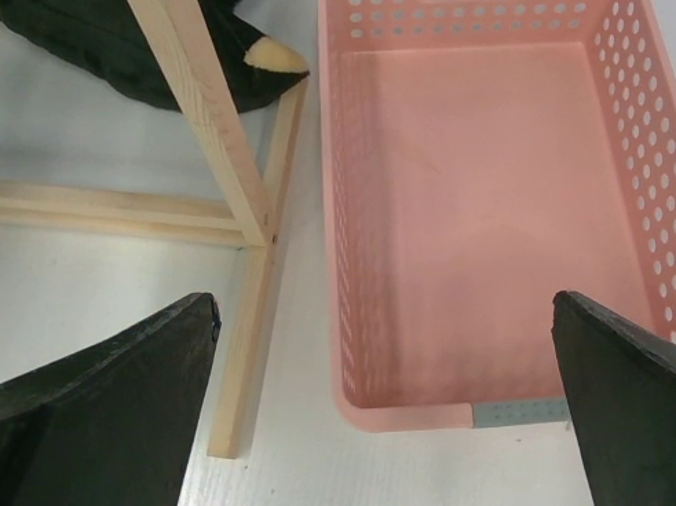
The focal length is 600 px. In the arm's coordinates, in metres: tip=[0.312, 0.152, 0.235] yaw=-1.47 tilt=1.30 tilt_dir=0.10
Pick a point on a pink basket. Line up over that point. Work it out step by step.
Pink basket: at (667, 151)
Where the gripper would land: (381, 414)
Error right in the picture: about 0.170 m
Error up in the picture: about 0.145 m
Picture right, in the arm's axes = (cos(yaw), sin(yaw)) = (cos(-1.47), sin(-1.47)) = (0.101, -0.995)
Picture up, in the arm's axes = (-sin(yaw), cos(yaw)) = (0.995, 0.101)
Move = error right * picture right + error up * picture up = 0.170 * (0.101, -0.995) + 0.145 * (0.995, 0.101) = (0.161, -0.155) m
Target = tip + move = (0.312, 0.152) + (0.161, -0.155) = (0.473, -0.003) m
Length of the move = sqrt(0.161^2 + (-0.155)^2) = 0.223 m
Already lined up (within 0.02 m)? 0.223 >= 0.02, so no
